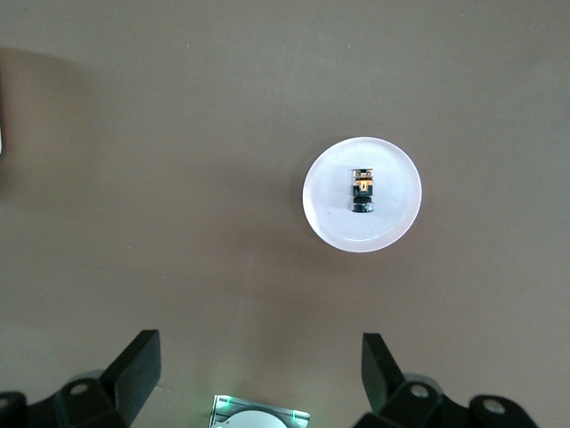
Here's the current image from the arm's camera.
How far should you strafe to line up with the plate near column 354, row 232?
right 12.7 cm

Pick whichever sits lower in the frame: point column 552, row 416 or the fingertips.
point column 552, row 416

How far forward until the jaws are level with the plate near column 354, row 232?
about 40.9 cm

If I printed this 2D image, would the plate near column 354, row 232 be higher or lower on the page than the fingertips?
higher

